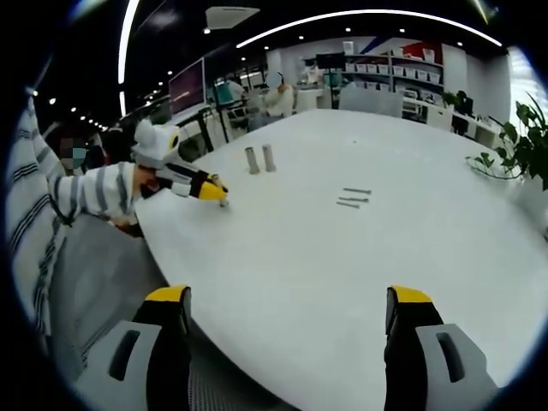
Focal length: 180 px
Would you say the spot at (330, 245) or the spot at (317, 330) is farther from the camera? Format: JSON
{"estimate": "spot at (330, 245)"}
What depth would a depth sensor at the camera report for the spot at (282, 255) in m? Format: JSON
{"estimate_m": 0.234}
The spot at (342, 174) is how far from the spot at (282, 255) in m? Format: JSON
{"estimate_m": 0.229}
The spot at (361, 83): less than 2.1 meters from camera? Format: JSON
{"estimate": false}
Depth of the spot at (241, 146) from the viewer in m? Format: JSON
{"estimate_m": 0.619}
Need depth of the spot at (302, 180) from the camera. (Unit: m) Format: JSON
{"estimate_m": 0.373}
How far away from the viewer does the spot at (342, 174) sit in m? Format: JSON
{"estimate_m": 0.369}
